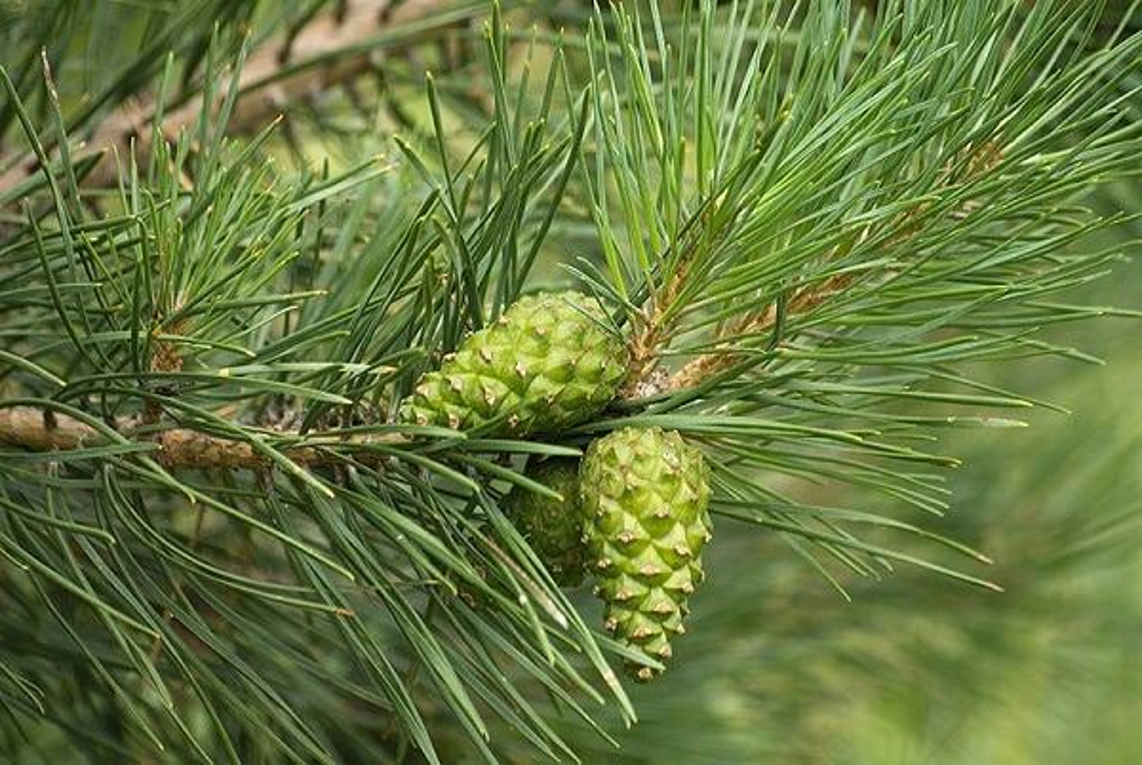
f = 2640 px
From the twig seen at [823, 288] to the green pine cone seen at [646, 533] it is 0.074 m.
In reality, the green pine cone seen at [646, 533] is 0.023 m wide.
The estimated length of the green pine cone seen at [646, 533] is 0.047 m.
Along the camera's viewing axis, the green pine cone seen at [646, 533] is 0.495 m out.
